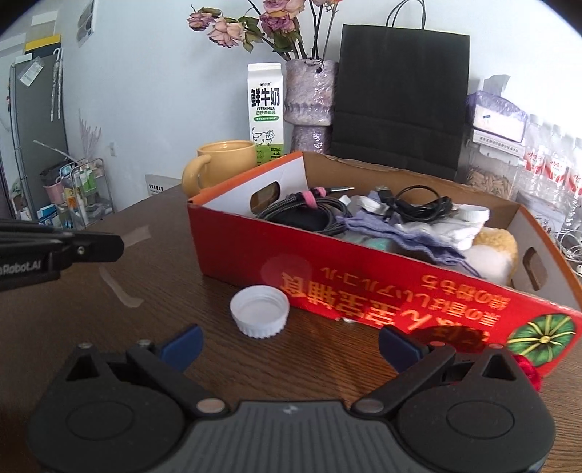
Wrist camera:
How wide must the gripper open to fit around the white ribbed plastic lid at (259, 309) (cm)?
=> about 4.1 cm
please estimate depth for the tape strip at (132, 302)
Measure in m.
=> about 0.207 m
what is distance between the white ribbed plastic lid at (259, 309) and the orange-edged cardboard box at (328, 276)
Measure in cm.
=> about 5.4 cm
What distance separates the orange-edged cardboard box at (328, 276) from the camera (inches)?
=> about 6.9 in
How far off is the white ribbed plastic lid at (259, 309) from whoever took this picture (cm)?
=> about 18.7 cm
